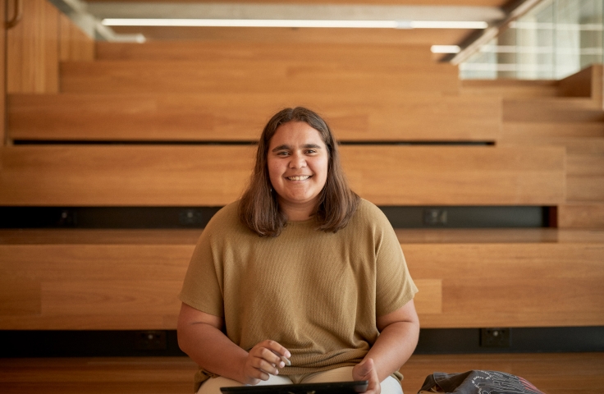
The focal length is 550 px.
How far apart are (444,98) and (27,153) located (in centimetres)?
158

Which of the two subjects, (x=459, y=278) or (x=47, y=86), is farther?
(x=47, y=86)

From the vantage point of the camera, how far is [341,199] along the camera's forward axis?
1.05 m

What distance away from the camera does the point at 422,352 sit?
5.44 feet

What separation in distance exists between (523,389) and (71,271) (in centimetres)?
120

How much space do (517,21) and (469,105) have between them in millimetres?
2941

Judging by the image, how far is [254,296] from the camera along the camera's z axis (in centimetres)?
101

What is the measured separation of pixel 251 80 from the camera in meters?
2.61

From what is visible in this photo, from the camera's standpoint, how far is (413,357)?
64.4 inches

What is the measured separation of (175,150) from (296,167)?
1.08 meters

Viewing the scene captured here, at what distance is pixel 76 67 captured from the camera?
2635 mm

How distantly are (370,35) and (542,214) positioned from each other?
3331mm

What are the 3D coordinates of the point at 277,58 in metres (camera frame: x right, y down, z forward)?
(-0.13, -0.76, 3.04)

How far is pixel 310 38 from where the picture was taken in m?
5.10

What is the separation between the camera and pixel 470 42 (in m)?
5.26

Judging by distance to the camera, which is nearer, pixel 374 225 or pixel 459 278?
pixel 374 225

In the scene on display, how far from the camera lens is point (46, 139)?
2158 millimetres

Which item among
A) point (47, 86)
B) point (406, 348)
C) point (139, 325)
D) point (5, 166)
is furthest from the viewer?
point (47, 86)

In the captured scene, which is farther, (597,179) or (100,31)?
(100,31)

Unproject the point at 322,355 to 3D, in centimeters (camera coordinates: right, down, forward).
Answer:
(4, 29, 101)

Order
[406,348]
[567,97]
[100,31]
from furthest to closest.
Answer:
[100,31] → [567,97] → [406,348]

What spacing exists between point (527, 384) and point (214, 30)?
177 inches

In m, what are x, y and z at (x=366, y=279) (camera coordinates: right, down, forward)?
(0.12, 0.15, 1.03)
